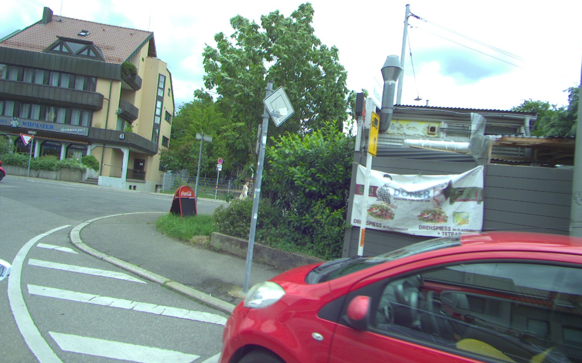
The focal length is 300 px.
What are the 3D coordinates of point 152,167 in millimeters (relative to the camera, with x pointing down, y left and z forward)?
(-2343, 15035, 32119)

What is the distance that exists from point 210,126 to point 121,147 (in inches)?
432

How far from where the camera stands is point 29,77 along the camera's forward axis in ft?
83.4

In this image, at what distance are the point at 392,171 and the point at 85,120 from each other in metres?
29.2

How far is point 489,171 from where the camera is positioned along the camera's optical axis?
4.12 m

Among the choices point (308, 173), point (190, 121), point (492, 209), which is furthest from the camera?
point (190, 121)

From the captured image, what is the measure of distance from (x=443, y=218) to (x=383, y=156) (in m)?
1.88

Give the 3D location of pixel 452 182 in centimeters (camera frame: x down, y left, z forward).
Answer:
(-10, -225, 420)

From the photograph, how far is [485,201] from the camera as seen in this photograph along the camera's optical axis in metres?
4.06

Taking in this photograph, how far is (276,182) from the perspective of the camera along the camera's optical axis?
7085 mm

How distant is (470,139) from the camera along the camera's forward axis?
6424 mm

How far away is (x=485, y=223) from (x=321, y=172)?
2704mm

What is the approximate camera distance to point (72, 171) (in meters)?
21.7

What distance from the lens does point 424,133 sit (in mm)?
6630

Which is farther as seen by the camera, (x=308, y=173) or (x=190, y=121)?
(x=190, y=121)

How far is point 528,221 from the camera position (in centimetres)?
386

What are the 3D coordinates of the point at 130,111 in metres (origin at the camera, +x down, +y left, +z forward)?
(-6.85, 14.77, 27.34)

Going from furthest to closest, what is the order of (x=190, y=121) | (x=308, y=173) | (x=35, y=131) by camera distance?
(x=190, y=121)
(x=35, y=131)
(x=308, y=173)

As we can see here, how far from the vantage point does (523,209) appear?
3.90 meters

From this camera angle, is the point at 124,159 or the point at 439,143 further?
the point at 124,159

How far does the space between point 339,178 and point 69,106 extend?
28400mm

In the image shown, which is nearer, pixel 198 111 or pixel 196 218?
pixel 196 218

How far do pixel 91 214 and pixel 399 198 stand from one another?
908cm
